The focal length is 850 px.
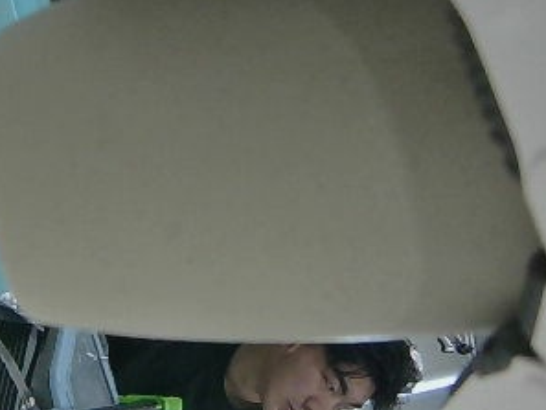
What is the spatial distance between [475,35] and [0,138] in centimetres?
7.1

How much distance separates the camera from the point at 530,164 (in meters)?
0.085

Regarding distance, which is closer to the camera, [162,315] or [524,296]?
[524,296]

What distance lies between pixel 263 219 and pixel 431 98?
0.083ft

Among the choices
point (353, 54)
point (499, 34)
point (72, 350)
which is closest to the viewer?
point (499, 34)

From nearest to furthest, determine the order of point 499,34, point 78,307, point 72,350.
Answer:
point 499,34 → point 78,307 → point 72,350

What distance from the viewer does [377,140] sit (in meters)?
0.103

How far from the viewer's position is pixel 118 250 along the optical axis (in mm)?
117

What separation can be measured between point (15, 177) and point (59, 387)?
63.1 cm

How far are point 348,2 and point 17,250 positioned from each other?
60 millimetres

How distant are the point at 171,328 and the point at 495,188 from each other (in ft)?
0.163

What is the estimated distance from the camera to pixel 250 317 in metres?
0.116

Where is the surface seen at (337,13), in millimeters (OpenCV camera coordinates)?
(8, -24, 107)

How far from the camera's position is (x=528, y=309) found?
99mm

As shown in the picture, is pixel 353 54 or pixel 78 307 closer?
pixel 353 54

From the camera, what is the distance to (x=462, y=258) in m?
0.104

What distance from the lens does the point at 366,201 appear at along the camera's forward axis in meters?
0.104

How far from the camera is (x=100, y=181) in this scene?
0.378ft

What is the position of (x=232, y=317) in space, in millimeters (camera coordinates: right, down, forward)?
(-6, 15, 117)

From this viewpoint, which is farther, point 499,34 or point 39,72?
point 39,72

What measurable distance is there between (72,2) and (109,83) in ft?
0.062

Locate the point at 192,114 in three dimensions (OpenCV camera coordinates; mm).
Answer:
(-10, -12, 110)

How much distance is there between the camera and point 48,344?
0.764 metres
